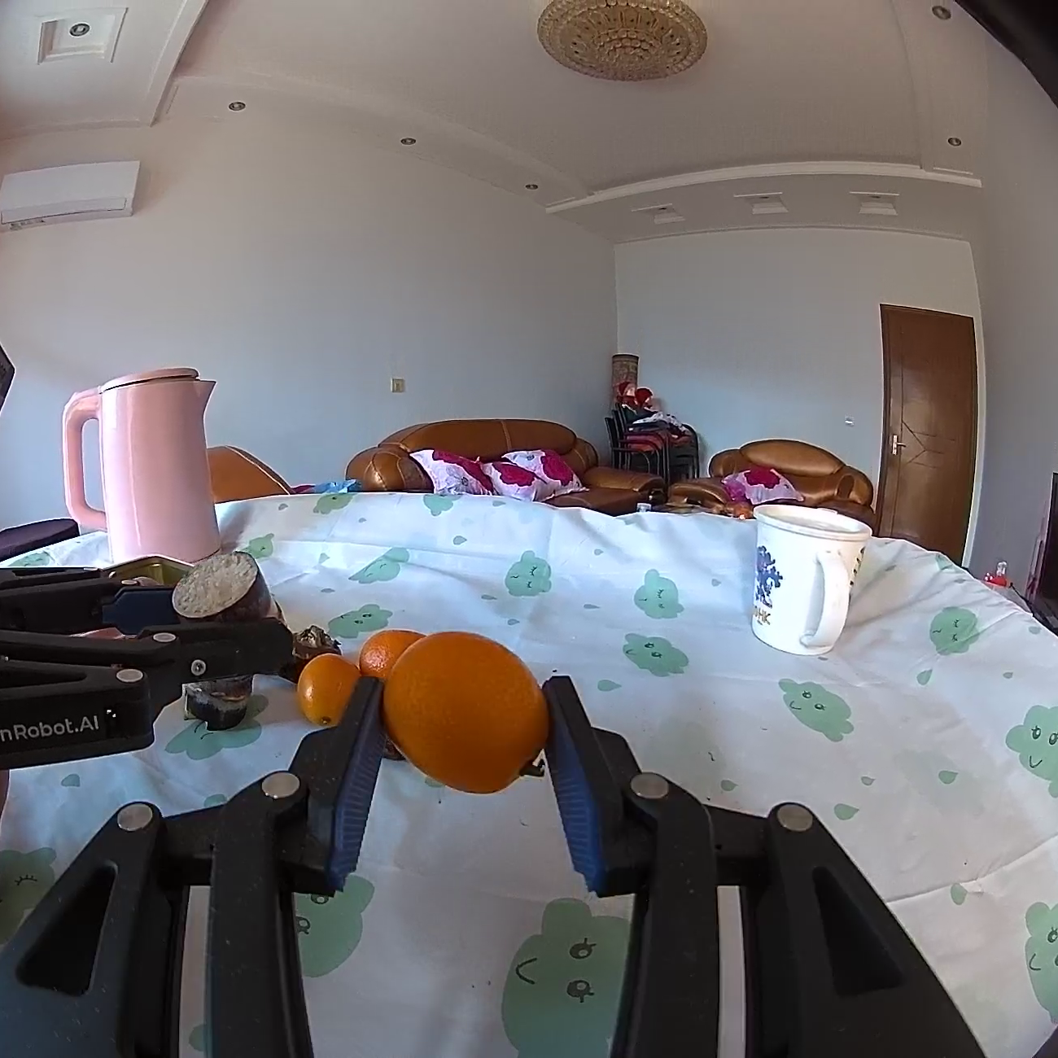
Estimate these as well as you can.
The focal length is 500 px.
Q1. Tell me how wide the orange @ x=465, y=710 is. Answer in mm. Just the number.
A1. 37

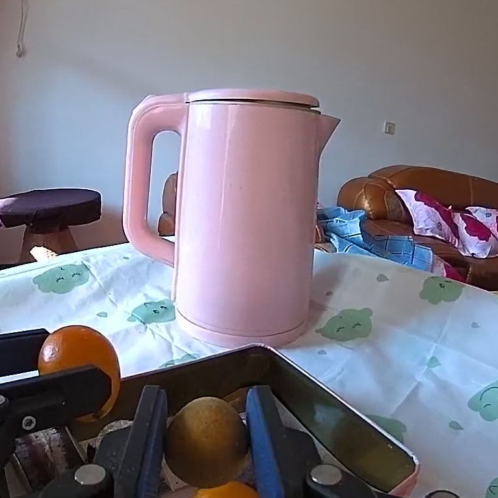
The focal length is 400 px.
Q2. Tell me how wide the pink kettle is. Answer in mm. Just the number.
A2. 185

